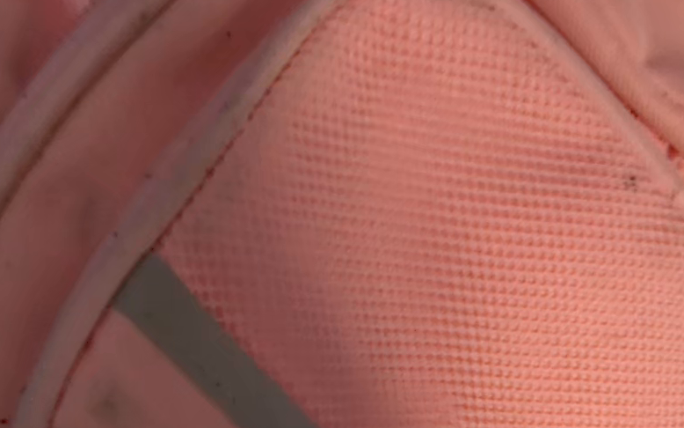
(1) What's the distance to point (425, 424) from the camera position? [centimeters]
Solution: 10.5 centimeters
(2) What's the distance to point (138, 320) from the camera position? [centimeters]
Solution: 8.9 centimeters
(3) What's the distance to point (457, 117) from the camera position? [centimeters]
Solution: 11.3 centimeters
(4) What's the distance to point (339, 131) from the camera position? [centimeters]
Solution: 10.4 centimeters
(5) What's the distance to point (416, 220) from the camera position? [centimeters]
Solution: 10.9 centimeters
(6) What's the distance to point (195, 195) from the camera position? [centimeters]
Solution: 9.4 centimeters
